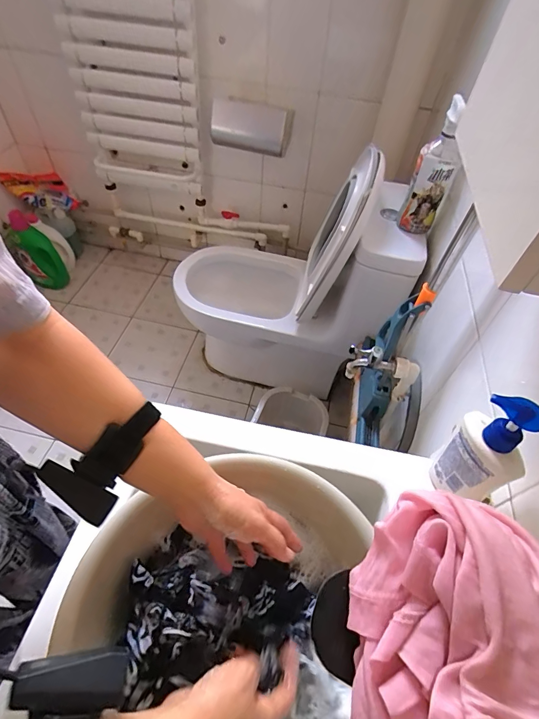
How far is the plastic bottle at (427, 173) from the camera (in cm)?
85.8
